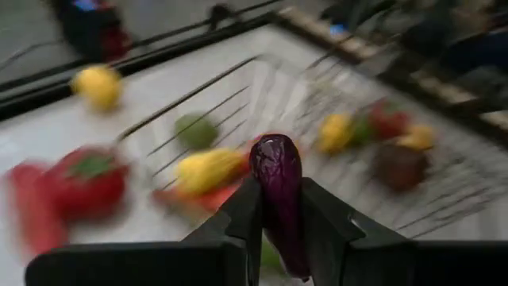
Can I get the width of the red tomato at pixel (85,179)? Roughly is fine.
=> Around 0.08 m
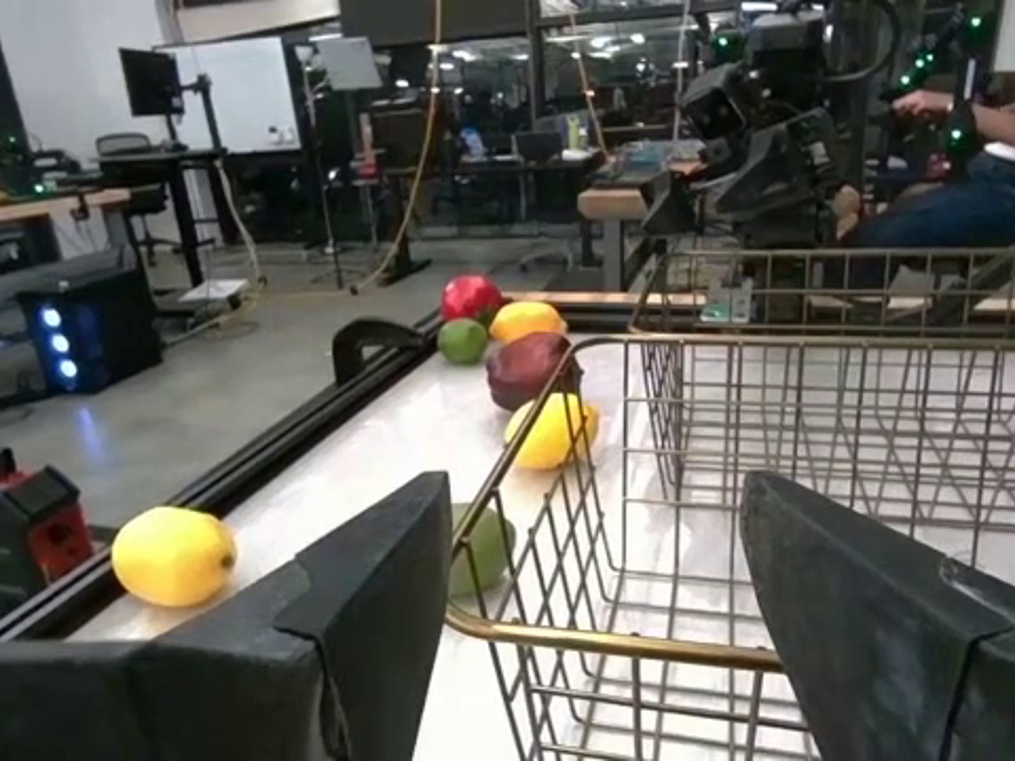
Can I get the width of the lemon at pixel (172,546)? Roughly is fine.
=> Around 0.06 m
